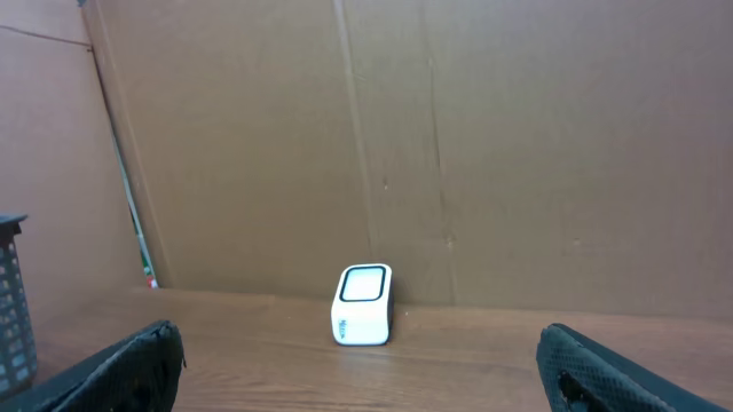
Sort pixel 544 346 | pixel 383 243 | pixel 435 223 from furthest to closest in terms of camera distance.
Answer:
1. pixel 383 243
2. pixel 435 223
3. pixel 544 346

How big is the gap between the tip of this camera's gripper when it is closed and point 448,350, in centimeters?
48.4

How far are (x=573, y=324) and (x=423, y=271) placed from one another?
244mm

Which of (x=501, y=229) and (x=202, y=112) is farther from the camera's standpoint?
(x=202, y=112)

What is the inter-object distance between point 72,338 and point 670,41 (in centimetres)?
113.5

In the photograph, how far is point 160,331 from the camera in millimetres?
86

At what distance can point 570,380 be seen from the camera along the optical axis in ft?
0.266

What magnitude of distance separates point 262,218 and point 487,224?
18.55 inches

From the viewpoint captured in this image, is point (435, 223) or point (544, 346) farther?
point (435, 223)

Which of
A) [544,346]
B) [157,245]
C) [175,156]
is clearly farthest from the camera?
[157,245]

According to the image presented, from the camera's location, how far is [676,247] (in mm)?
500

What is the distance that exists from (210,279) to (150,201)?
275 millimetres

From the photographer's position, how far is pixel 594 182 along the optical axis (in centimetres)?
52.2

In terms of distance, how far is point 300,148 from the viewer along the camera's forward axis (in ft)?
2.364

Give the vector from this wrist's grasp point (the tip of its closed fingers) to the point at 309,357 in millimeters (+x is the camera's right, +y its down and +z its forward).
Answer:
(-81, 200, 473)

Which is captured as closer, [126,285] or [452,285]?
[452,285]

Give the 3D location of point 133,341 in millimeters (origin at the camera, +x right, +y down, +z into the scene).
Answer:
(-48, 29, 77)

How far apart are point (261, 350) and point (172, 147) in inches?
22.23

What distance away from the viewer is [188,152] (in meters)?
0.875

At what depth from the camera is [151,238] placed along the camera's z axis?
1.043 metres

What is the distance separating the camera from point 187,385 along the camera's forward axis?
0.543m

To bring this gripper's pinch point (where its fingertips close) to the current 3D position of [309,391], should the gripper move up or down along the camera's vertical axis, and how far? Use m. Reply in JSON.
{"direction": "down", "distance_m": 0.214}

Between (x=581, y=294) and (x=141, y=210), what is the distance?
107.0 centimetres

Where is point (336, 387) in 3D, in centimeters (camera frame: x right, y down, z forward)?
(-3.6, 24.2, 48.9)

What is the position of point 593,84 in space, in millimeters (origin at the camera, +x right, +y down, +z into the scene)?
(309, -161, 493)

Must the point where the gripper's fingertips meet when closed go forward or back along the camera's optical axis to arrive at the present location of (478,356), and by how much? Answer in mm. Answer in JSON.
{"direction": "forward", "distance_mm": 413}

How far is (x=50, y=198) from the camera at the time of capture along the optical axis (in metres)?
0.888
